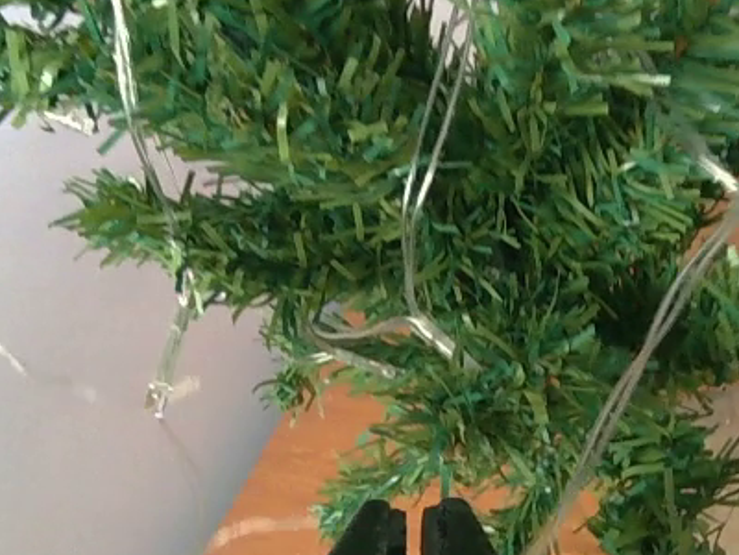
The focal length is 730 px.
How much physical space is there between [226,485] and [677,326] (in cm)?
66.4

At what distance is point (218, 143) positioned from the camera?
157 millimetres

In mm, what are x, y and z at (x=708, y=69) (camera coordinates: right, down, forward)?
(76, -47, 158)

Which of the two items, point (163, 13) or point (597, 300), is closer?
point (163, 13)

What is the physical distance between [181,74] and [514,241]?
0.309 ft

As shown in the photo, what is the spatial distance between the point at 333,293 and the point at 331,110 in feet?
0.147

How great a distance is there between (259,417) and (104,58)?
665mm

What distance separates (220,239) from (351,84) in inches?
1.74

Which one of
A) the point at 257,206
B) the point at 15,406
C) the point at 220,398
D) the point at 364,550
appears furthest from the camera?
the point at 220,398

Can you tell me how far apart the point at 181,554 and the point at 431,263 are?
64.7 centimetres

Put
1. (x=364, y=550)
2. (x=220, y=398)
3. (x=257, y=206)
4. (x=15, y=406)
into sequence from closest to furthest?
(x=364, y=550), (x=257, y=206), (x=15, y=406), (x=220, y=398)

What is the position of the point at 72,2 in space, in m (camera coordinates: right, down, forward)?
(-0.065, -0.060, 0.161)

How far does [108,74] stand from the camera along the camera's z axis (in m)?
0.156

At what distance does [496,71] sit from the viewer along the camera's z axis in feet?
0.473

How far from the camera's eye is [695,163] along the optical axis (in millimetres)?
176

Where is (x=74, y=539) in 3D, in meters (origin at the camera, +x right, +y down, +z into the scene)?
(-0.273, 0.243, 0.681)

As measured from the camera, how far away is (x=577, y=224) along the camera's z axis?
198 mm

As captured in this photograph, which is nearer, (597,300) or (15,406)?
(597,300)

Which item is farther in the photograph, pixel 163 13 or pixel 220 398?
pixel 220 398

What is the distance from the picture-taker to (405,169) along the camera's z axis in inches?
6.24

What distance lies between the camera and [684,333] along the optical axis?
6.75 inches

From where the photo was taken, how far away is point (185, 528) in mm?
736

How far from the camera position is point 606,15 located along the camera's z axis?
0.135 m
